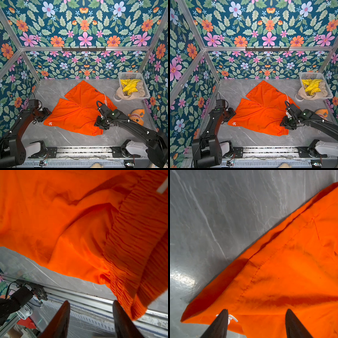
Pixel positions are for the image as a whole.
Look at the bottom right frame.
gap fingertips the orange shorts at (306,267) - 13.5 cm
